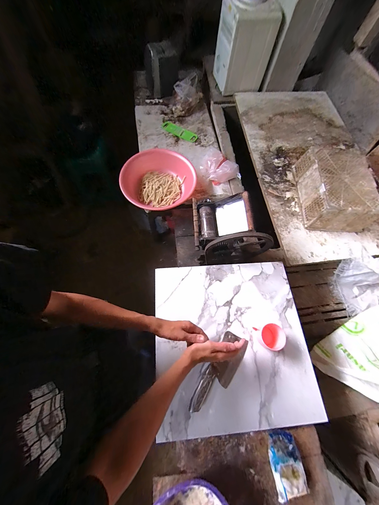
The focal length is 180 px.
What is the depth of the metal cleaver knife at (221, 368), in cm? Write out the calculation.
Edges: (235, 335), (190, 413)
Real size across the view ~ 27.9 cm
Size in the image = sqrt((235 - 190)**2 + (413 - 335)**2) = 90 px
Distance from the camera = focal length * real size / size in the image = 180 * 27.9 / 90 = 55.8 cm
